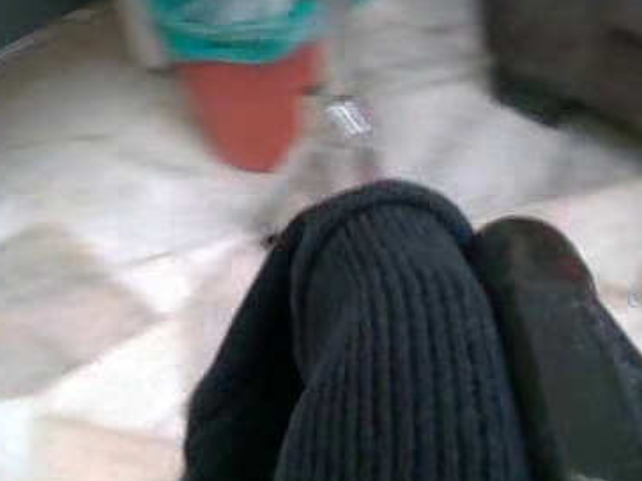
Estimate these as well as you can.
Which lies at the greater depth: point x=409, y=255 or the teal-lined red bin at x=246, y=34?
The teal-lined red bin at x=246, y=34 is further away.

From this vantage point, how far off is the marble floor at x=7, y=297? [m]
The camera is 0.921 m from the marble floor at x=7, y=297.

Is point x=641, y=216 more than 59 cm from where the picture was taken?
Yes

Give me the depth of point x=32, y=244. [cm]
I'd estimate 97.4 cm.

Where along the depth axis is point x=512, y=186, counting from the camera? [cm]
The depth is 98.1 cm.

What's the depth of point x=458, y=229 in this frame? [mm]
Depth: 85 mm.

